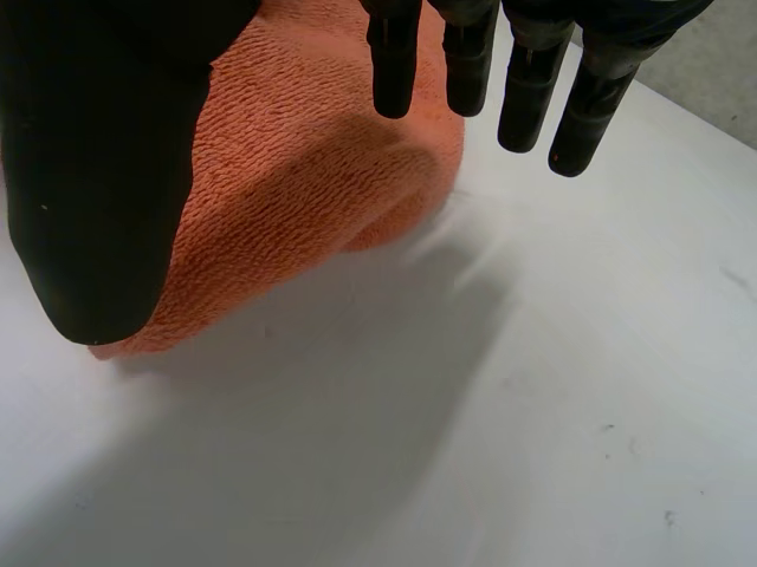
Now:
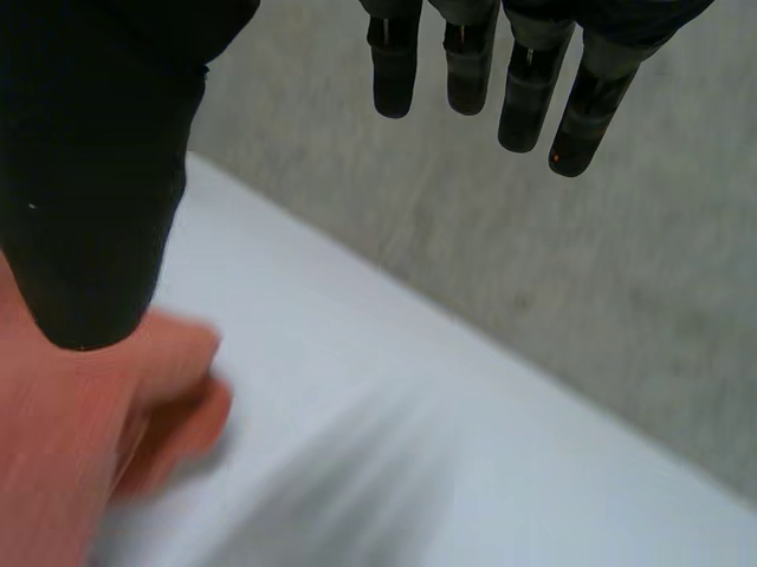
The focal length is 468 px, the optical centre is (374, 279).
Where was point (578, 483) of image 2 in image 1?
[678, 154]
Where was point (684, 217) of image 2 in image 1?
out of view
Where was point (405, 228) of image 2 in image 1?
out of view
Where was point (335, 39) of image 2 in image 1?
out of view
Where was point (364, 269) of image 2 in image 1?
out of view
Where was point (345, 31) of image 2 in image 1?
out of view
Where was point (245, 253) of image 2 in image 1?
out of view
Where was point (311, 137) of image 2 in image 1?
out of view
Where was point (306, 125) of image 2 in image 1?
out of view
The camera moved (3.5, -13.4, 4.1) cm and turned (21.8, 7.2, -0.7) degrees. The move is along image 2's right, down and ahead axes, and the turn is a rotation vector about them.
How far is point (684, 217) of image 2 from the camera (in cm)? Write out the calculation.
Same point in image 1: out of view, so can't triangulate
Depth ≈ 54.5 cm
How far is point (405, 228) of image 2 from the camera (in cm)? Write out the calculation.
Same point in image 1: out of view, so can't triangulate
Depth ≈ 70.8 cm
